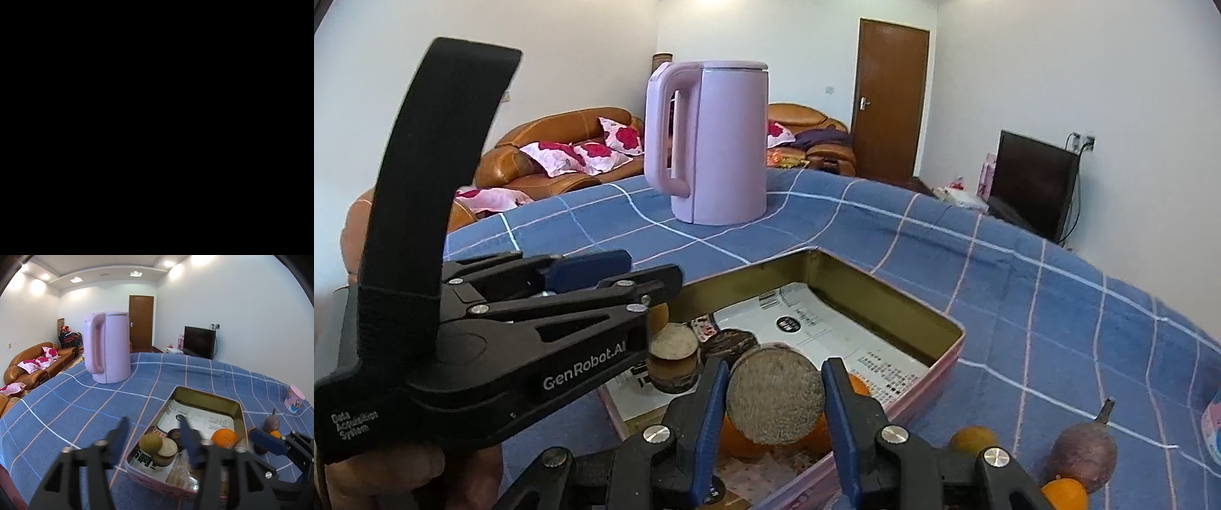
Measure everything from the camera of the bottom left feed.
What is the depth value of the kettle near (x=110, y=347)?
A: 665 millimetres
B: 301 millimetres
C: 447 millimetres
=> B
Please compare the spot at (x=210, y=308) and the spot at (x=126, y=466) and say which is nearer to the camera.
A: the spot at (x=210, y=308)
B: the spot at (x=126, y=466)
=> B
Which is the far one, the spot at (x=232, y=449) or the spot at (x=237, y=334)?
A: the spot at (x=237, y=334)
B: the spot at (x=232, y=449)
=> A
what depth is the spot at (x=150, y=288) at
A: 1208 millimetres
B: 1955 millimetres
C: 3162 millimetres
=> C
Find the distance between the spot at (x=210, y=331) and the camera.
A: 1356 millimetres
B: 721 millimetres
=> A
Please determine how far apart the spot at (x=224, y=428) and the kettle near (x=110, y=347) are.
A: 1098 millimetres
B: 190 millimetres
C: 612 millimetres
D: 341 millimetres
=> D
Quick one: depth of the spot at (x=224, y=428)?
A: 204 millimetres
B: 98 millimetres
=> A
